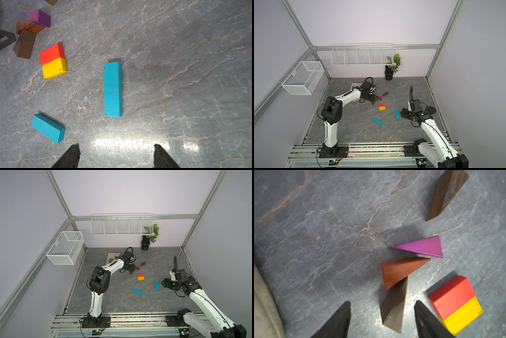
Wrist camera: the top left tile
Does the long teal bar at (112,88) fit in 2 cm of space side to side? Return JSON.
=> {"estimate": false}
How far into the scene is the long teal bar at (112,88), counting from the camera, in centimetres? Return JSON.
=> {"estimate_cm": 20.3}
